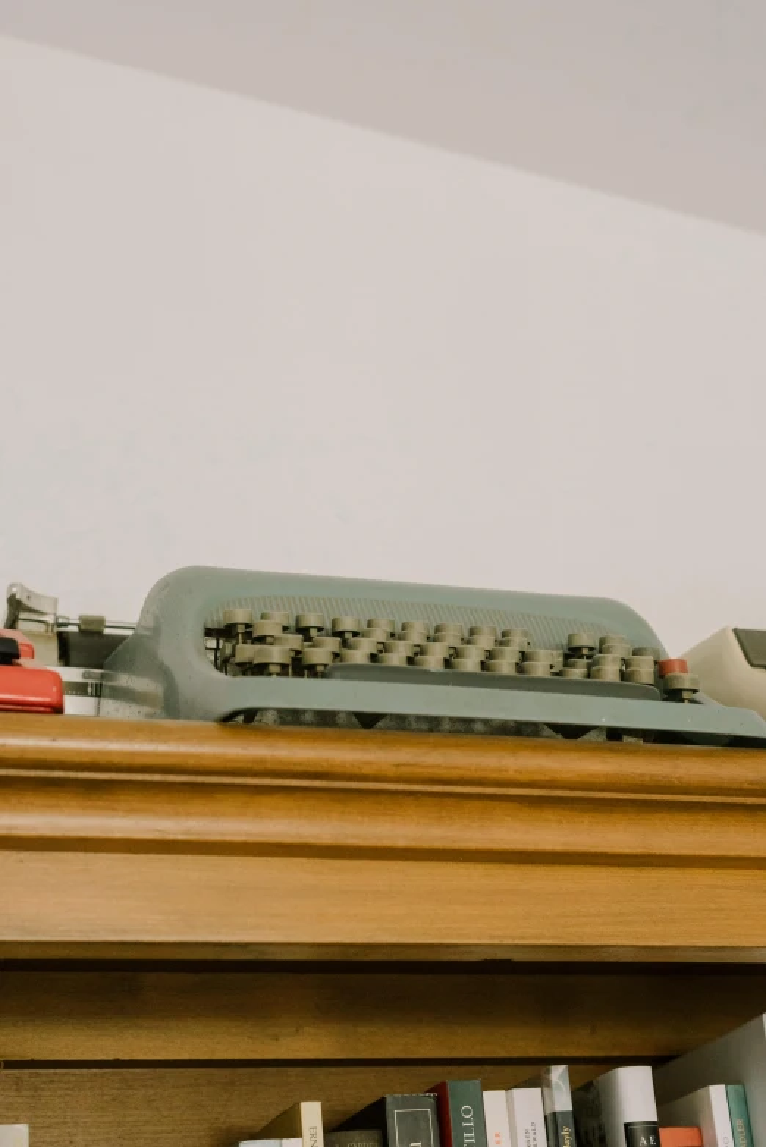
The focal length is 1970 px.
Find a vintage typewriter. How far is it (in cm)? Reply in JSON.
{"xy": [398, 662], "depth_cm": 103.9}
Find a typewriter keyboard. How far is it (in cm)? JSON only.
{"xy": [426, 649], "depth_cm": 105.5}
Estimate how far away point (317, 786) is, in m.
0.957
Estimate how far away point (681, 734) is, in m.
1.044
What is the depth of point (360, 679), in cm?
101.6
